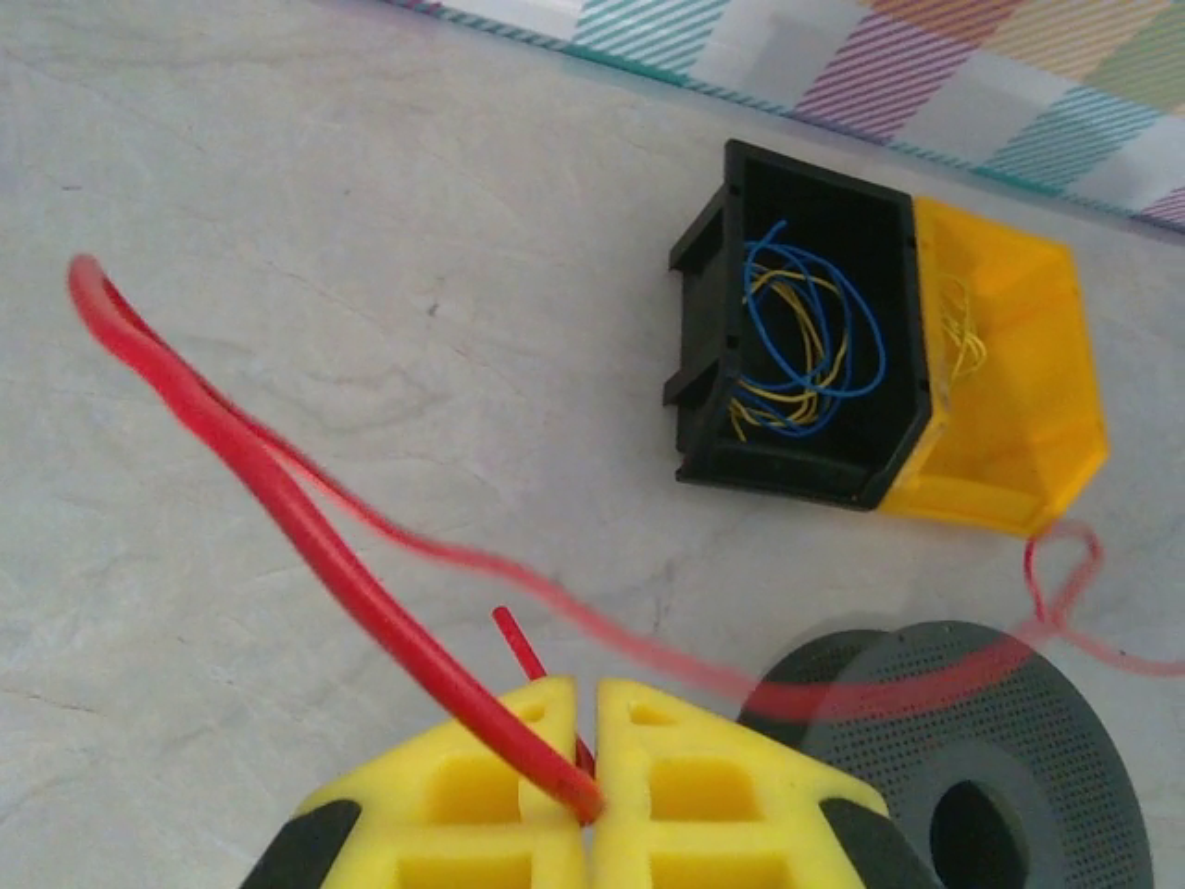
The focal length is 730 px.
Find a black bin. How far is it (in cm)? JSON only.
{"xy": [848, 221], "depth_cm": 42.9}
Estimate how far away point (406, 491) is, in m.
0.361
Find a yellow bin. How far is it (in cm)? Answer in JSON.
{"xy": [1013, 439], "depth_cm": 45.8}
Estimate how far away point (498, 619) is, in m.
0.353
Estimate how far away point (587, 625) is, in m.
0.368
